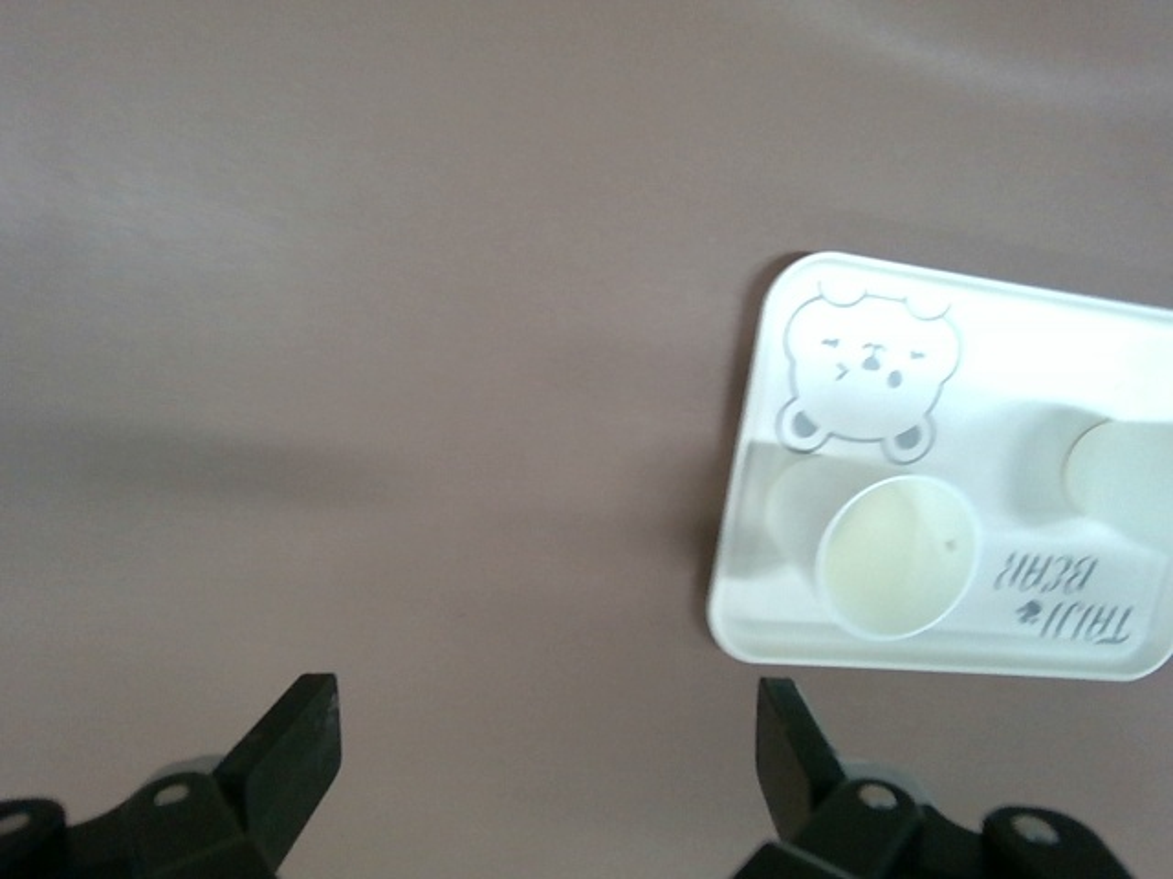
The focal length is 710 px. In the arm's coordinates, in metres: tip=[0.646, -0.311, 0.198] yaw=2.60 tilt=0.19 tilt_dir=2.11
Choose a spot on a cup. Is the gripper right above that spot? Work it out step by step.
Cup: pixel (913, 572)
Spot straight below the gripper: (506, 503)
Error right in the image ≈ 0.184 m
Error up in the image ≈ -0.027 m
Image right, in the arm's axes = (cos(yaw), sin(yaw)) = (cos(2.60), sin(2.60)) = (-0.857, 0.516)
Image up, in the arm's axes = (-sin(yaw), cos(yaw)) = (-0.516, -0.857)
Move = error right · image right + error up · image up = 0.184 · (-0.857, 0.516) + (-0.027) · (-0.516, -0.857) = (-0.144, 0.118) m
Target = tip + move = (0.646, -0.311) + (-0.144, 0.118) = (0.502, -0.193) m
Length of the move = √((-0.144)² + 0.118²) = 0.186 m
Lined up (within 0.02 m)? 0.186 ≥ 0.02, so no
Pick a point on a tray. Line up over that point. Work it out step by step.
Tray: pixel (996, 374)
Spot straight below the gripper: (506, 503)
Error right in the image ≈ 0.270 m
Error up in the image ≈ 0.058 m
Image right, in the arm's axes = (cos(yaw), sin(yaw)) = (cos(2.60), sin(2.60)) = (-0.857, 0.516)
Image up, in the arm's axes = (-sin(yaw), cos(yaw)) = (-0.516, -0.857)
Move = error right · image right + error up · image up = 0.270 · (-0.857, 0.516) + 0.058 · (-0.516, -0.857) = (-0.261, 0.090) m
Target = tip + move = (0.646, -0.311) + (-0.261, 0.090) = (0.385, -0.221) m
Length of the move = √((-0.261)² + 0.090²) = 0.276 m
Already lined up (within 0.02 m)? 0.276 ≥ 0.02, so no
